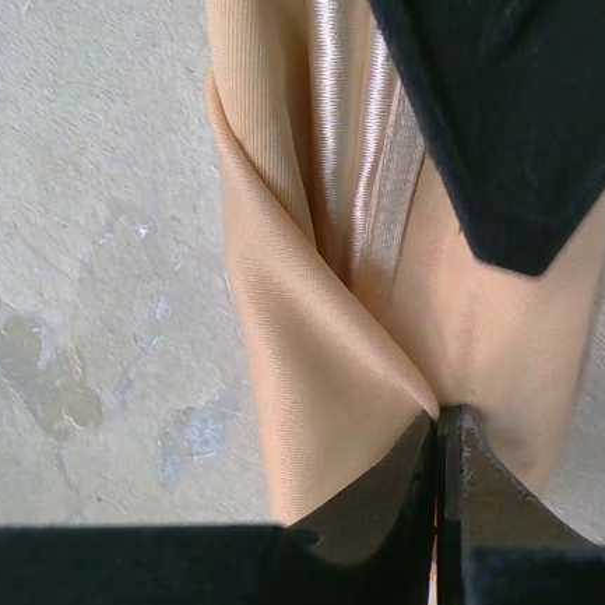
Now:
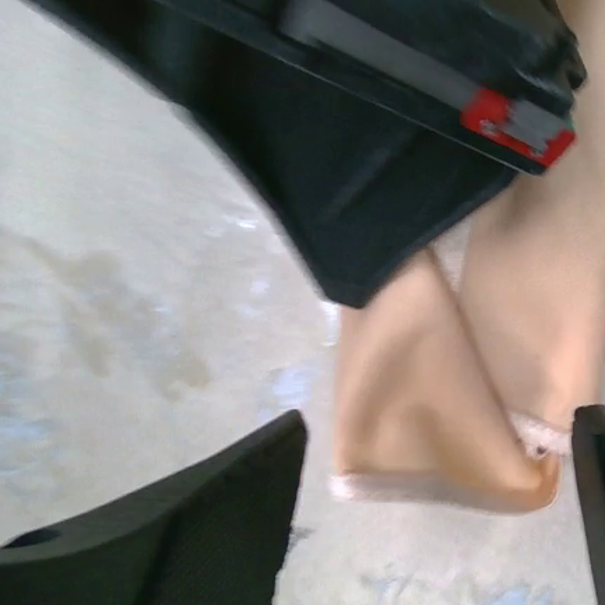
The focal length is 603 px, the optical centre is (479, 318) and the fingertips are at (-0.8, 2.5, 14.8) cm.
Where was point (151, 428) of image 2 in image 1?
[36, 470]
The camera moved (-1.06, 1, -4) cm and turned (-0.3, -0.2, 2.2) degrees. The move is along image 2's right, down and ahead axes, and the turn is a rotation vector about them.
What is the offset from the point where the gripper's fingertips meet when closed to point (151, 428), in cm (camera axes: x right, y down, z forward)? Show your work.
Match in image 1: (36, 470)
Lens distortion: small
With the camera's turn undone = (36, 470) rotated by (0.3, 0.2, -2.2) degrees = (46, 483)
Shift in x = 46 - 151 = -105 px
Pixels from centre = 46 - 479 = -433 px
Depth = (focal length * move right - pixels from centre * move ahead) / shift = (603 * (-1.06) - (-433) * (-4)) / (-105) = (-639.18 - 1732) / (-105) = -2371.18 / (-105) = 22.6 cm
Right of the camera = (x - centre x) * depth / focal length = (151 - 479) * 22.6 / 603 = -12.3 cm
Down from the camera = (y - centre y) * depth / focal length = (428 - 318) * 22.6 / 603 = 4.1 cm
Offset = (right, down, depth) - fingertips = (-12.3, 4.1, 22.6) - (-0.8, 2.5, 14.8) = (-11.5, 1.6, 7.8) cm
Between the fingers? no
